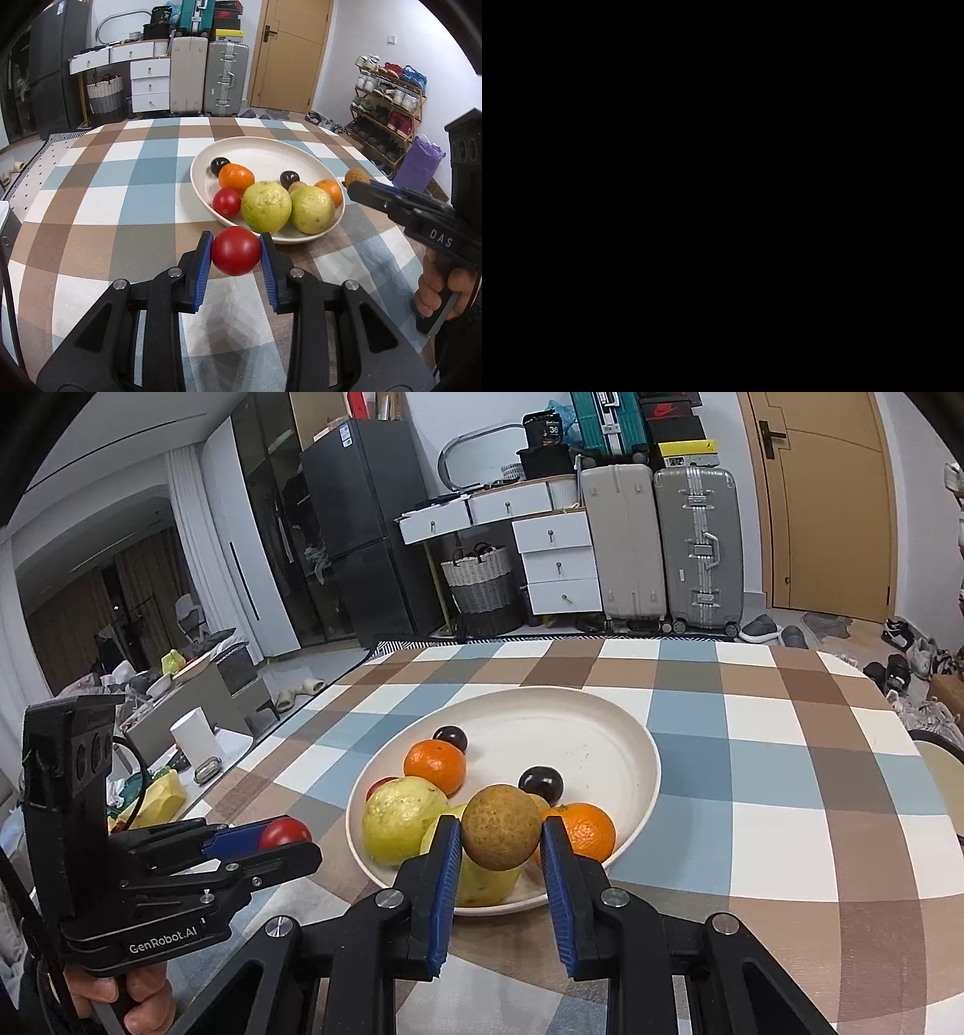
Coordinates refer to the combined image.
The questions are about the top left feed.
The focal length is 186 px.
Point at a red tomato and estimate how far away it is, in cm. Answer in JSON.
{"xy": [235, 255], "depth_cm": 10.2}
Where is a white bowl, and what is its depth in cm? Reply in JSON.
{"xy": [271, 154], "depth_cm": 29.8}
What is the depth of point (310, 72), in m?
1.871
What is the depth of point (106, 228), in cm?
15.9
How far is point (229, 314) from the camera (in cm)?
12.1
